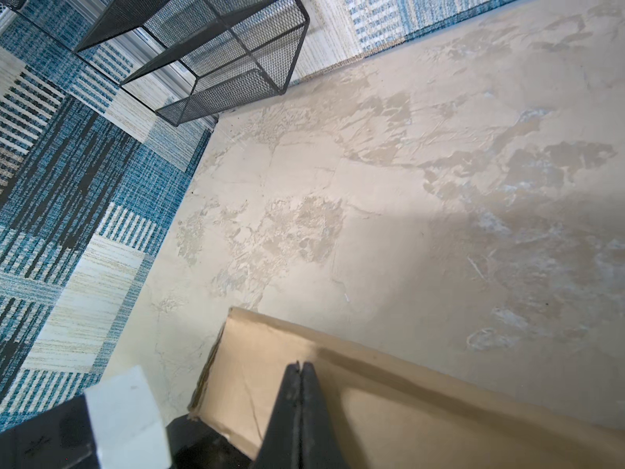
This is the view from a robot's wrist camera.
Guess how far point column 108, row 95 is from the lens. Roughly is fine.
Roughly 0.53 metres.

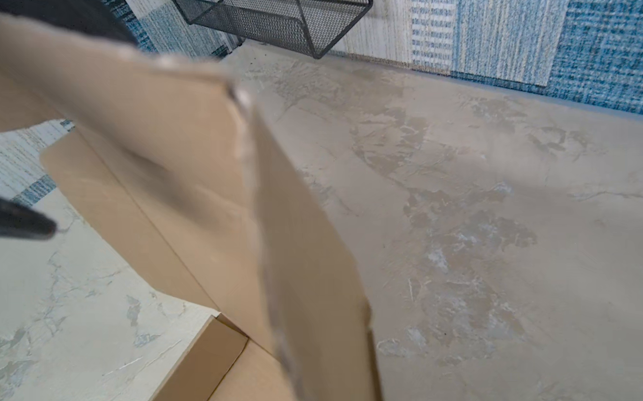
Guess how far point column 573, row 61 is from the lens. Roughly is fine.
Roughly 0.36 metres.

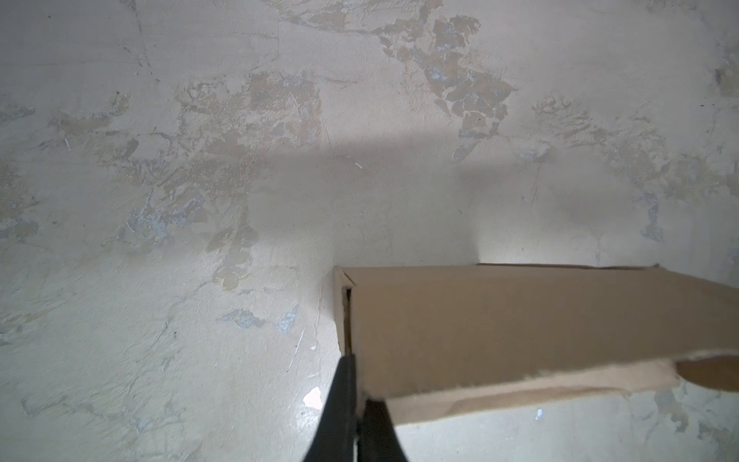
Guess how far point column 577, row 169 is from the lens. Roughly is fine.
Roughly 0.30 metres.

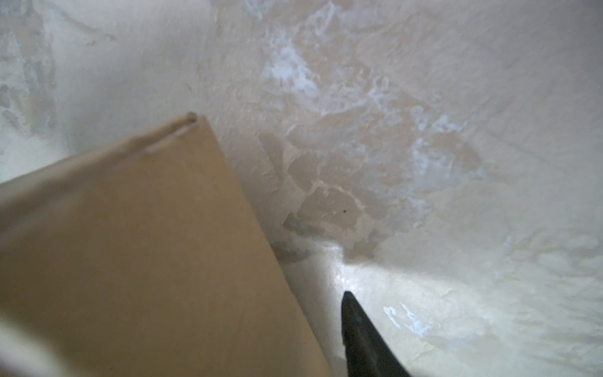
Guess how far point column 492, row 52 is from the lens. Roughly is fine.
Roughly 0.08 metres.

